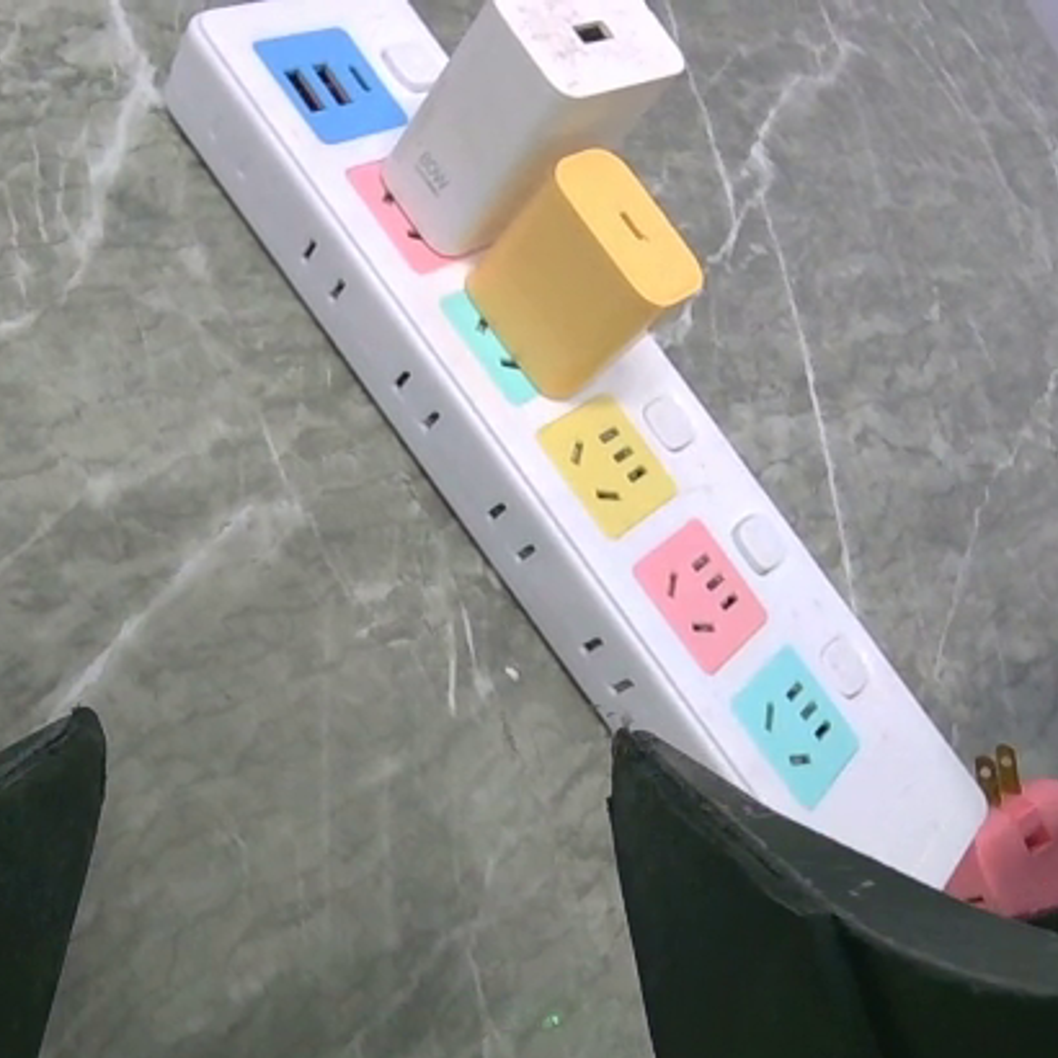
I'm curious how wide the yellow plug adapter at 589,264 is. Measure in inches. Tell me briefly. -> Approximately 1.9 inches.
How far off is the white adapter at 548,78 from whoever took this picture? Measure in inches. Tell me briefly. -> Depth: 8.6 inches.
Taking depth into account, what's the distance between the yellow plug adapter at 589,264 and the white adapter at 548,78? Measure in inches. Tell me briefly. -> Around 1.6 inches.
